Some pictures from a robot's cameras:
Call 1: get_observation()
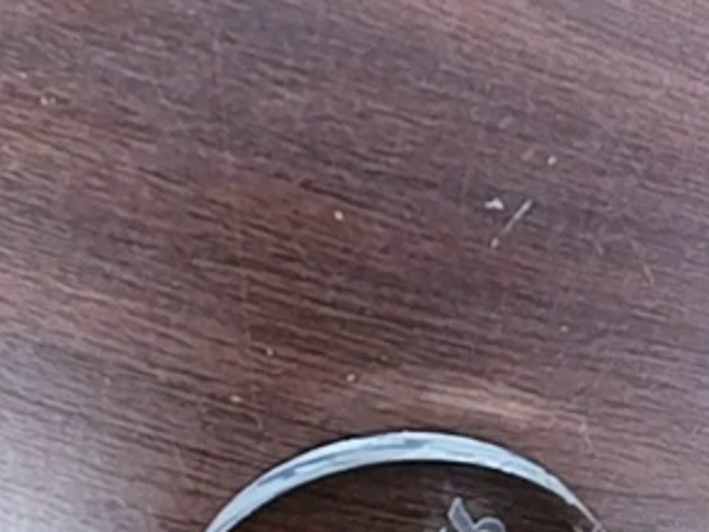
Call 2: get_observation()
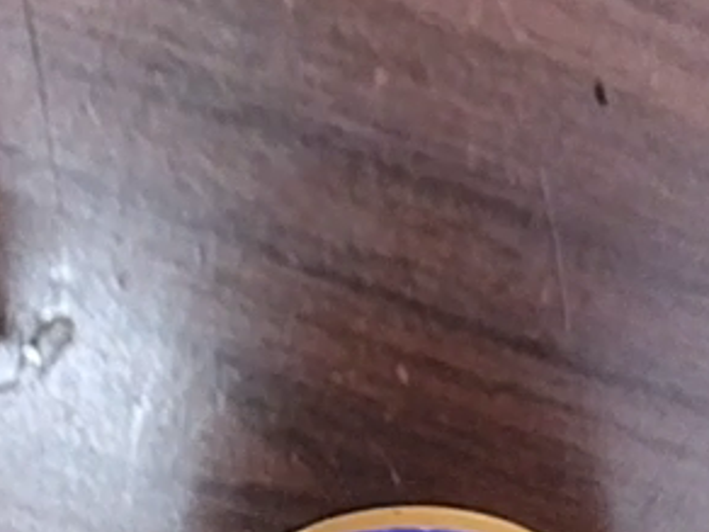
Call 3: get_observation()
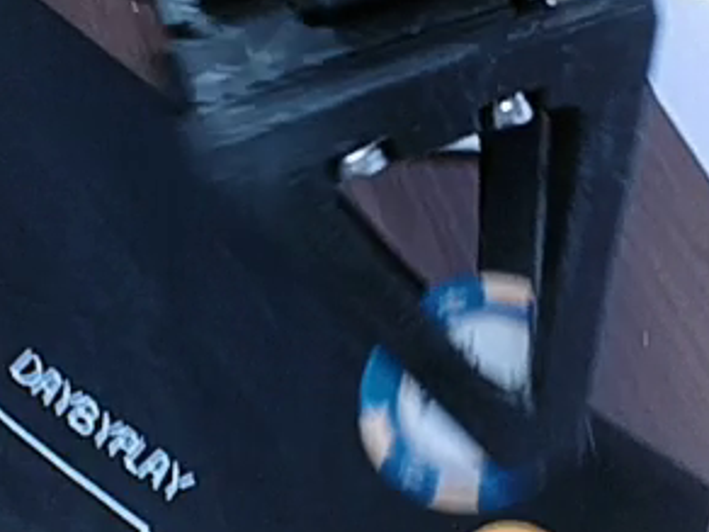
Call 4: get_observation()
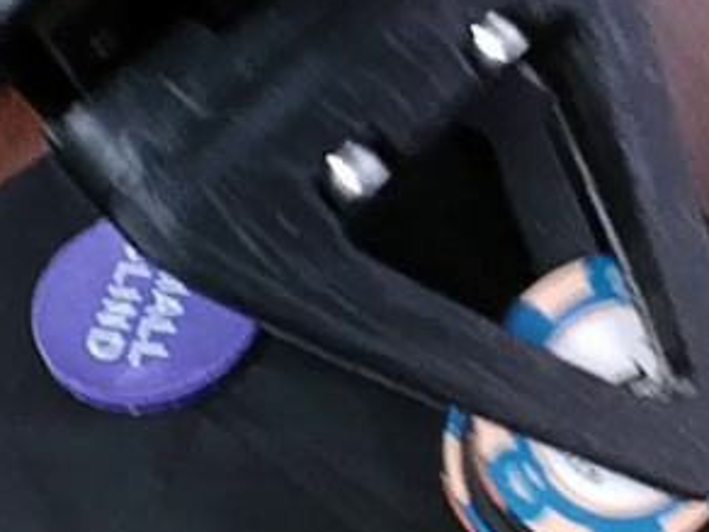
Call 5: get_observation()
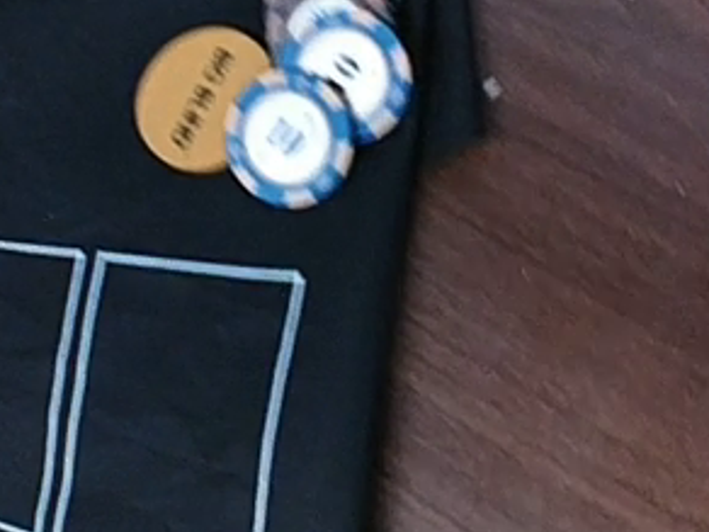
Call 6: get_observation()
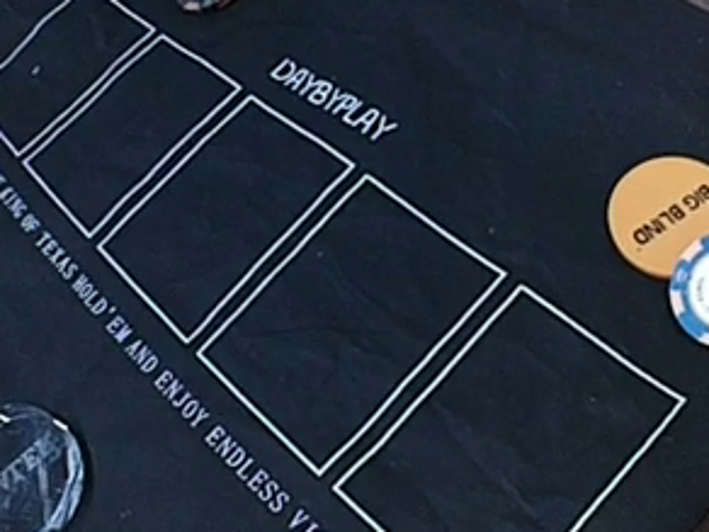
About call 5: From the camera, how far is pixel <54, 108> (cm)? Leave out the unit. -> 27.5
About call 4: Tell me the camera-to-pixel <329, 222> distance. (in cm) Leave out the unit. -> 7.9
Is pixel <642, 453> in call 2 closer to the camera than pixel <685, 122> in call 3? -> yes
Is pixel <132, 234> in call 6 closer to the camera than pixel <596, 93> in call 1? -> no
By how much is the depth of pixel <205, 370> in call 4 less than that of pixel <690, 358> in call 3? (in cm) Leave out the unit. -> 24.9
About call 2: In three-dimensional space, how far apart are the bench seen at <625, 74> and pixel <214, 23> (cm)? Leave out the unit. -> 3.8
